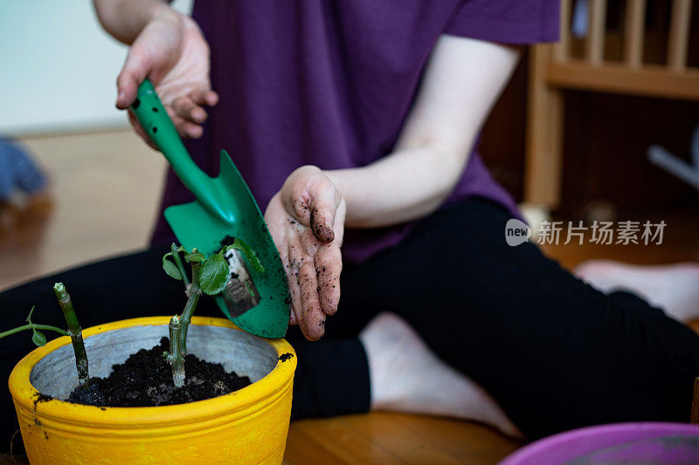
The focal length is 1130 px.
(1) What is the real-world size of the seedling @ (194, 289) at its longest? (Unit: mm) Tell me briefly.
Solution: Looks like 126 mm.
(2) Judging by the image, how wide do you think the seedling @ (194, 289) is? (Unit: mm) Tell me briefly.
Solution: Close to 73 mm.
(3) What's the camera's distance to the seedling @ (194, 289)? (Unit: mm) Tell me briefly.
Solution: Maybe 902 mm.
(4) Please give distance of the green garden trowel @ (222, 226) from the seedling @ (194, 289). (Unit: mm) Tell me briefly.
Solution: About 198 mm apart.
(5) Not the length, the width: how wide is the green garden trowel? (Unit: mm) Tell me briefly.
Solution: About 80 mm.
(6) how long is the green garden trowel
(Unit: mm) Tell me briefly.
Solution: Probably 275 mm.
